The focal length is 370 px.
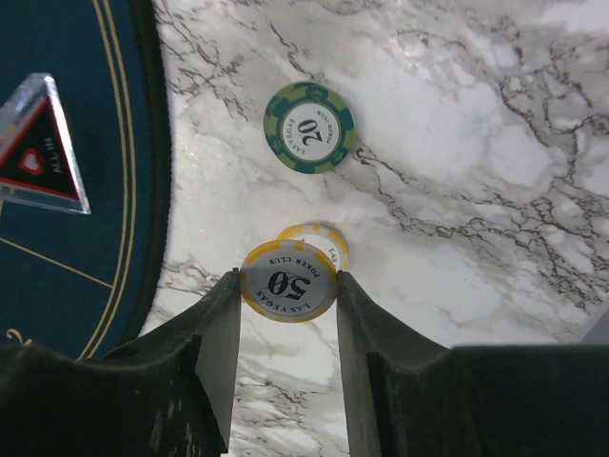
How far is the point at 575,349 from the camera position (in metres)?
0.033

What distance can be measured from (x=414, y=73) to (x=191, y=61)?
0.103 meters

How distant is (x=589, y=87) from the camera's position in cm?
16.3

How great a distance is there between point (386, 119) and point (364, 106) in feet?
0.040

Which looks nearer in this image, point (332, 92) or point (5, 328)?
point (332, 92)

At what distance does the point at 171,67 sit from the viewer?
17.5 centimetres

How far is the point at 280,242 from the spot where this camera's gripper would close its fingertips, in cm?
1.7

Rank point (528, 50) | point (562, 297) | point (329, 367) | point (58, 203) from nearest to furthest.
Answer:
point (528, 50), point (58, 203), point (562, 297), point (329, 367)

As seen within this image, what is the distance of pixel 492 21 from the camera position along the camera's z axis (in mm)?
156

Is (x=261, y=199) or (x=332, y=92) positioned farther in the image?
(x=261, y=199)

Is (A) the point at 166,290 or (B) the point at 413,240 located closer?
(B) the point at 413,240

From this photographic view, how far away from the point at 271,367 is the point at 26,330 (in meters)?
0.167

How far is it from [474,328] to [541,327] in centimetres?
3.9

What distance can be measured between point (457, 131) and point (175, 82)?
136mm

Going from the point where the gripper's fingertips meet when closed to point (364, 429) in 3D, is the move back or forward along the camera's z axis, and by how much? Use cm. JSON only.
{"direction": "back", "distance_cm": 8.2}

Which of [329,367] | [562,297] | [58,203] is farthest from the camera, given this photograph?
[329,367]

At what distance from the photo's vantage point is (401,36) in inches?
6.36

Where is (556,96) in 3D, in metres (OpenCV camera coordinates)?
(0.112, -0.061, 0.166)

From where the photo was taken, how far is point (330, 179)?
7.53 inches

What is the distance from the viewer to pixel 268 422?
27.3cm

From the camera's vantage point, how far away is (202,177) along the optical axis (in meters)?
0.197

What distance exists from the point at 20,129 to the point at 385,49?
0.164 m

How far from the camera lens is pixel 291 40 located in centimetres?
16.6

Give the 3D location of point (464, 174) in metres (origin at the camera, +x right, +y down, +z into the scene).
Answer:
(0.078, -0.028, 0.184)

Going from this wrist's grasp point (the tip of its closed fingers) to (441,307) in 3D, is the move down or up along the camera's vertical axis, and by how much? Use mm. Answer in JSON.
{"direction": "down", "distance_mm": 26}

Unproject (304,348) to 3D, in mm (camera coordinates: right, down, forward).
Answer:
(-2, 76, 240)

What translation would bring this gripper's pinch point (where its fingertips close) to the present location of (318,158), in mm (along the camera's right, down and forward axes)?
(11, -54, 28)
